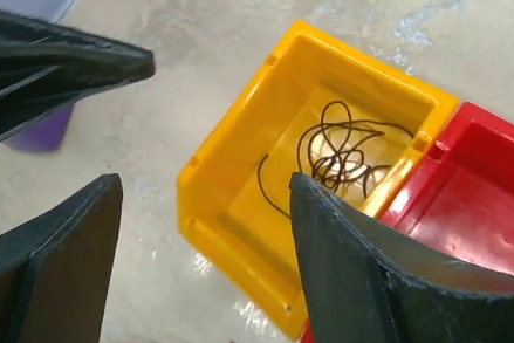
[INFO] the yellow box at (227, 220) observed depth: 14.8 inches
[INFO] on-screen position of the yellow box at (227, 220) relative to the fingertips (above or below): below
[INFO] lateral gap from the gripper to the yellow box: right by 0.7 inches
